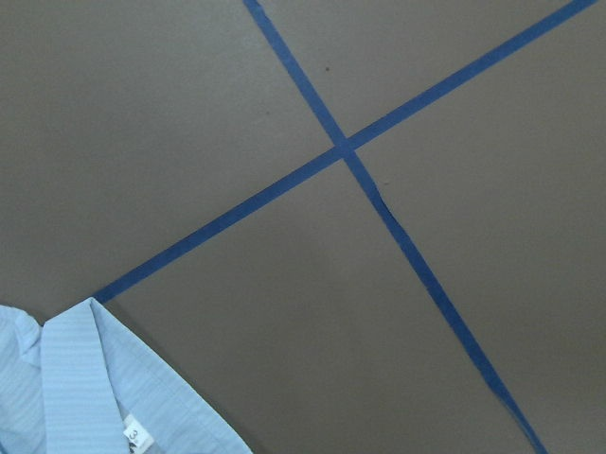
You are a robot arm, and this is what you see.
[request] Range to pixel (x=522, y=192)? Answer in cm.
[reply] 30.8 cm
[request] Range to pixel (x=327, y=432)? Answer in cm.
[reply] 29.4 cm
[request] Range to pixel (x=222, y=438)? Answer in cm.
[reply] 29.6 cm
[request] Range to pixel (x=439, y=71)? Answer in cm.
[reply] 32.0 cm
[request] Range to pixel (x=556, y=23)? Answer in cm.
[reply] 32.1 cm
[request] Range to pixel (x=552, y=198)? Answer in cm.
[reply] 30.7 cm
